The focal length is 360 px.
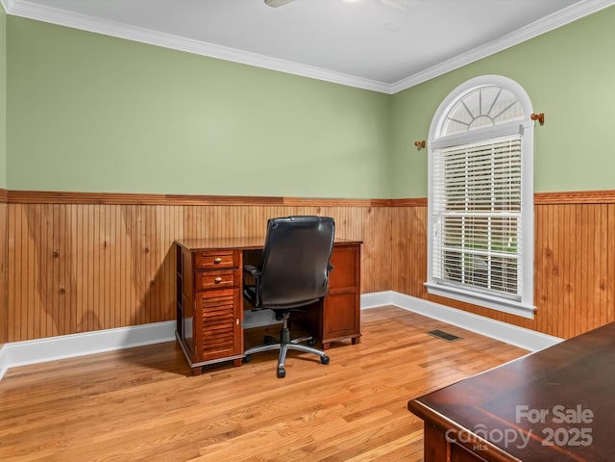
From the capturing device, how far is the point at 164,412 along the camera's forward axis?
204 cm

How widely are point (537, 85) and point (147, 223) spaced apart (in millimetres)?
3390

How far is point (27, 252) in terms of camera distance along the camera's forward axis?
2.70m

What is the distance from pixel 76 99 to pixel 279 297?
220 centimetres

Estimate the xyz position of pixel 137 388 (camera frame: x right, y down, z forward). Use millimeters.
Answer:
(-1076, 996, 2307)

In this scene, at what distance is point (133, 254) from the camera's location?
3037 millimetres

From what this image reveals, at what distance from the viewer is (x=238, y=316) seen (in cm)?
261

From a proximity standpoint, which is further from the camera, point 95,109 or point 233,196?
point 233,196

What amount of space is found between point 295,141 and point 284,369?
2.22 m

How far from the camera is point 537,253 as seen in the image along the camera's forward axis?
9.77ft

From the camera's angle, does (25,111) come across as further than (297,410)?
Yes

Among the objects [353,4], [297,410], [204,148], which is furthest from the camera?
[204,148]

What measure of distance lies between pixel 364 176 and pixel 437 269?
51.6 inches

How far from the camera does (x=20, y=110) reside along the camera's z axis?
2.66m

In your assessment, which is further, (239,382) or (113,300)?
(113,300)

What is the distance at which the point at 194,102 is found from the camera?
10.7ft

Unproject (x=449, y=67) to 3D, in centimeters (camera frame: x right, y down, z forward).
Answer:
(141, -162, 362)

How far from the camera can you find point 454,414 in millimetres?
681

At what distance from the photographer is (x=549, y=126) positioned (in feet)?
9.34

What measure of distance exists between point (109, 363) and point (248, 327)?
3.99 ft

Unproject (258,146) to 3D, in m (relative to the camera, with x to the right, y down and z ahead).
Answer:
(-0.48, -0.82, 3.55)

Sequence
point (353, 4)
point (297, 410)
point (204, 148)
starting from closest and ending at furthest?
1. point (297, 410)
2. point (353, 4)
3. point (204, 148)

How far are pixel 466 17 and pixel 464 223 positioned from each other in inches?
70.5
